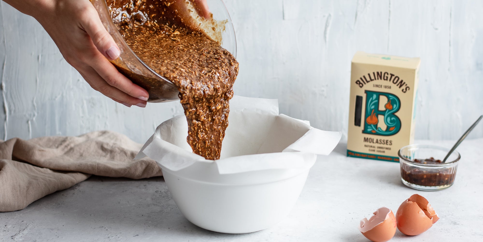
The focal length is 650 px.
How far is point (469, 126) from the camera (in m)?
1.068
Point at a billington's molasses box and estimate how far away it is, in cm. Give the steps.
Position in the image: (381, 105)
Endpoints: (375, 159), (387, 55)
Size in pixels = sqrt((387 - 375)^2 + (159 - 55)^2) = 105 px
True size ≈ 15.4 cm
Distance from the camera = focal length * true size / size in pixels = 650 * 15.4 / 105 = 95.3 cm
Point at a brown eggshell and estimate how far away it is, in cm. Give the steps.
Position in the image: (415, 215)
Endpoints: (398, 229), (429, 204)
Size in pixels = sqrt((429 - 398)^2 + (229 - 204)^2) = 40 px
True size ≈ 4.5 cm
Distance from the camera = focal length * true size / size in pixels = 650 * 4.5 / 40 = 73.1 cm
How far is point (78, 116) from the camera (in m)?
1.089
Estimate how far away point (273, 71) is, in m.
1.060
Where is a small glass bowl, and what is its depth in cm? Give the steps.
Position in the image: (427, 170)
Endpoints: (399, 163), (455, 171)
Size in pixels = sqrt((455 - 399)^2 + (171 - 163)^2) = 57 px
True size ≈ 7.7 cm
Distance from the camera = focal length * true size / size in pixels = 650 * 7.7 / 57 = 87.8 cm
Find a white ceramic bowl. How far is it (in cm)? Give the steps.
Position in the image: (240, 167)
Endpoints: (166, 182), (336, 144)
Size in pixels = sqrt((336 - 166)^2 + (182 - 144)^2) = 174 px
True size ≈ 19.5 cm
Distance from the camera = focal length * true size / size in pixels = 650 * 19.5 / 174 = 72.8 cm
